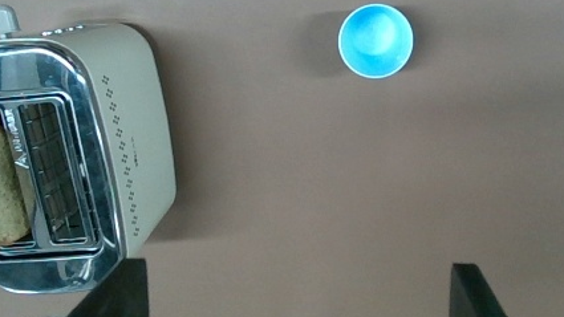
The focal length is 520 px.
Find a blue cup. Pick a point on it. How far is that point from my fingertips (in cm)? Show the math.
Where the fingertips would meet: at (299, 291), depth ≈ 16.4 cm
Blue cup: at (376, 35), depth ≈ 60.0 cm
Ahead = object depth - fingertip depth = 60.0 - 16.4 = 43.6 cm
Right of the fingertips ≈ 6.2 cm
Down from the fingertips ≈ -13.4 cm
Total distance = √(ahead² + right² + down²) = √(43.6² + 6.2² + (-13.4)²) = 46.0 cm
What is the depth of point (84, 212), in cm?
48.8
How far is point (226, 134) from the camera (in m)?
0.647
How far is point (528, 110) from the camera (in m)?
0.628
